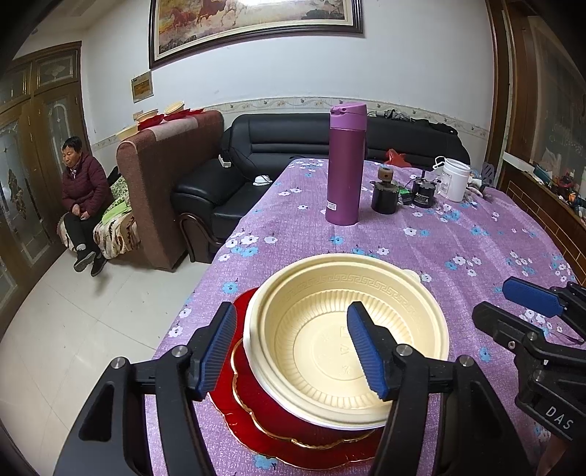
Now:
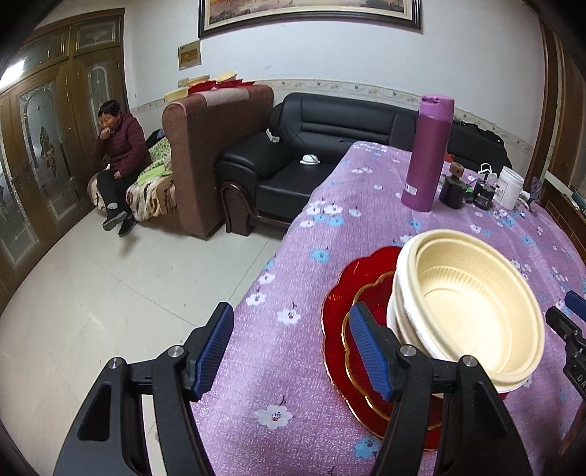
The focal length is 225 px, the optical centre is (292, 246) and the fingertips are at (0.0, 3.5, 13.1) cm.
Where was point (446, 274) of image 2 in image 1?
[337, 296]
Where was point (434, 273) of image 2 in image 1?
[319, 298]
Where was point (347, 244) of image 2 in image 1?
[257, 273]
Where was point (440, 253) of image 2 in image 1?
[321, 278]
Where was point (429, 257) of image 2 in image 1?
[305, 285]
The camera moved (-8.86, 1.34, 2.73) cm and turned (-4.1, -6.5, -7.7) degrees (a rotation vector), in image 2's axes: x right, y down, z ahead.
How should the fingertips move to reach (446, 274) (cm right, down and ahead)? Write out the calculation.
Same point in image 1: (337, 296)
Lens distortion: too large to triangulate
Depth by eye ≈ 17.7 cm
Right of the camera ≈ 14.7 cm
Down from the camera ≈ 2.7 cm
Offset = (right, down, depth) − fingertips = (14.7, 2.7, 17.7) − (0.0, 3.5, 13.1) = (14.7, -0.8, 4.6) cm
Would the fingertips close on that exact spot? no
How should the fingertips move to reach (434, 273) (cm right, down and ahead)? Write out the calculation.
Same point in image 1: (319, 298)
Lens distortion: too large to triangulate
Depth by eye ≈ 17.6 cm
Right of the camera ≈ 13.0 cm
Down from the camera ≈ 2.5 cm
Offset = (right, down, depth) − fingertips = (13.0, 2.5, 17.6) − (0.0, 3.5, 13.1) = (13.0, -1.0, 4.5) cm
Would the fingertips close on that exact spot? no
